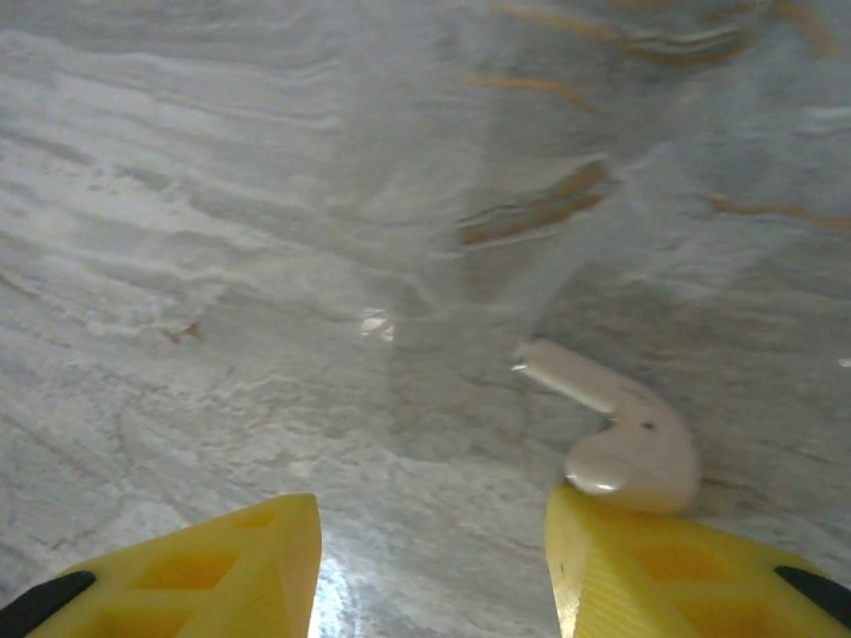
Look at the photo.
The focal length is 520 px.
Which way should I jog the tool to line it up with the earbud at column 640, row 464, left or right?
Right.
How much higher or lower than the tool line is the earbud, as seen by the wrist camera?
1.7 centimetres up.
